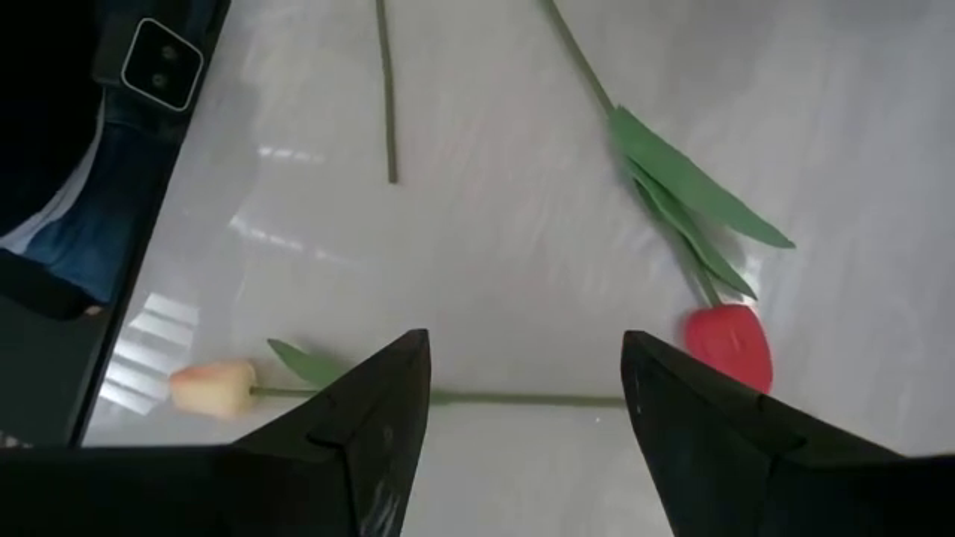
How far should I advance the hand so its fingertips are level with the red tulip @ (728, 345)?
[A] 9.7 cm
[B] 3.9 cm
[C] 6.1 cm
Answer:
A
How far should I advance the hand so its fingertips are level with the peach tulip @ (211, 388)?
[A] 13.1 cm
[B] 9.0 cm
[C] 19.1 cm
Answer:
A
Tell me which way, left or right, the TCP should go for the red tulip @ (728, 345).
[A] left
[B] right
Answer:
B
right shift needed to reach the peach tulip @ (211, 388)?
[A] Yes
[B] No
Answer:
B
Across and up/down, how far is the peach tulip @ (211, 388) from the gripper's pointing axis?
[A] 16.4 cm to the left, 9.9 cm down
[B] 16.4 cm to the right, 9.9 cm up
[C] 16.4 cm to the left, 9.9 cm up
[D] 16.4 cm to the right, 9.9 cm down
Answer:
A
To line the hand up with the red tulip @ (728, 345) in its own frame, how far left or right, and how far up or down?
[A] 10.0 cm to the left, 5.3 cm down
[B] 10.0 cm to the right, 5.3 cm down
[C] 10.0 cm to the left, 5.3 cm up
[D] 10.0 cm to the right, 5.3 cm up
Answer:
B
